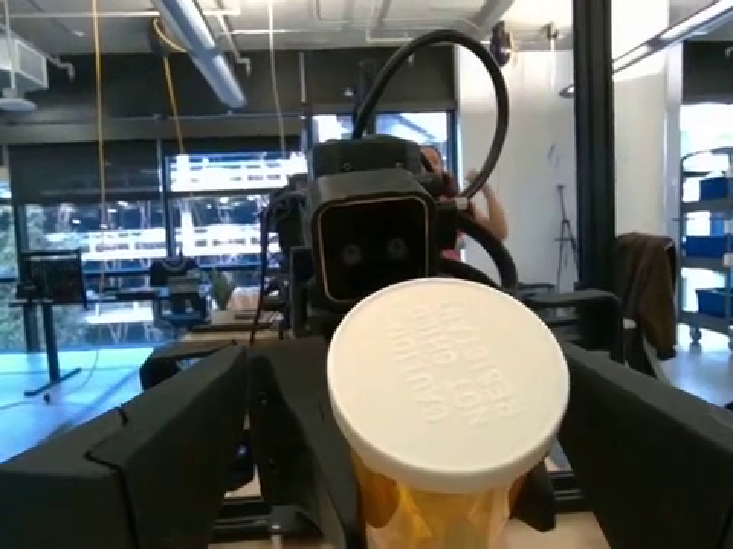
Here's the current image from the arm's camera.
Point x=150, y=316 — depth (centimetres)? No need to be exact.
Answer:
Around 376 centimetres.
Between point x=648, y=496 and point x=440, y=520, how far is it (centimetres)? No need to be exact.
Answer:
Roughly 3 centimetres.
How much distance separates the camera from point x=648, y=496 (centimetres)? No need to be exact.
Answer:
7 centimetres from the camera.
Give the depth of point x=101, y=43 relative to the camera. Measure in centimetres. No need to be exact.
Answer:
378 centimetres from the camera.
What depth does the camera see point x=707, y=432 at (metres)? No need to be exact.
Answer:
Around 0.07 metres.
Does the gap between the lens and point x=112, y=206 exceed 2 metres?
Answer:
Yep
